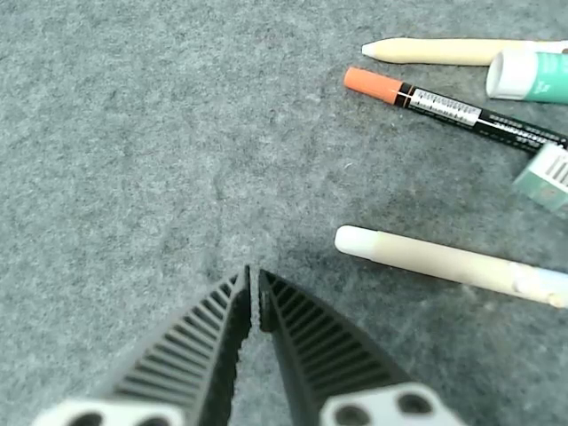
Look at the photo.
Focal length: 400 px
* **the cream-and-blue pen at (435,259) camera range:** 15.0 cm.
* **closer: the spot at (344,320) or the spot at (403,351):** The spot at (344,320).
* **the spot at (539,170) observed depth:** 15.0 cm.
* **the spot at (215,155) range from camera:** 18.7 cm.
